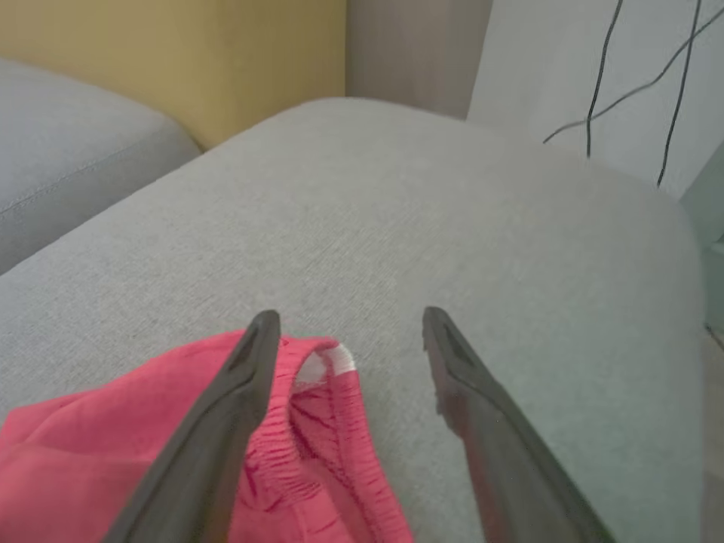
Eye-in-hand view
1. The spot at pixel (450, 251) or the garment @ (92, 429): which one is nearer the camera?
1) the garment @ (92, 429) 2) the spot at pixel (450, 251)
1)
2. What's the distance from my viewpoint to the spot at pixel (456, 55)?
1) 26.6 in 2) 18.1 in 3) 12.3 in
1)
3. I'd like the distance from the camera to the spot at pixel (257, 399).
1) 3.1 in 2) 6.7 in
1)
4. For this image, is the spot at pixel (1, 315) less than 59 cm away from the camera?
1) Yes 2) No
1)
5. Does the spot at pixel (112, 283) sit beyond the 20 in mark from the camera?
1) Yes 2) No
2)
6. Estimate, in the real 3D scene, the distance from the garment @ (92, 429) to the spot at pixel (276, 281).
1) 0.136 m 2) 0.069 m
1)
